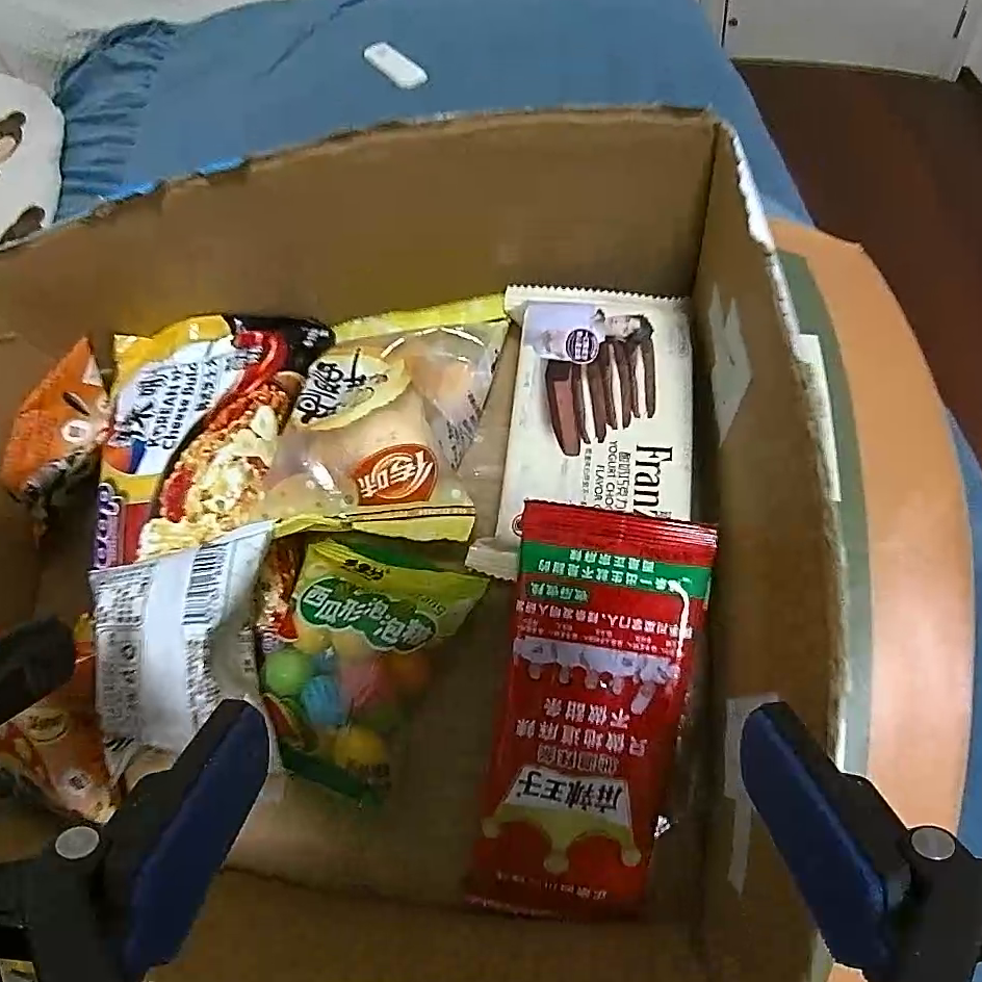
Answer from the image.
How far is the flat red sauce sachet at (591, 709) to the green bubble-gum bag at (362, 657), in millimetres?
My estimate is 73 mm.

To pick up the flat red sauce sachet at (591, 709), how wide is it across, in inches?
Close to 2.1 in.

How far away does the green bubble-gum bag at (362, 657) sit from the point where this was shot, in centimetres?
Close to 19.9 cm.

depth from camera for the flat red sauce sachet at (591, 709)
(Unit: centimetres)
About 17.8 cm from the camera.

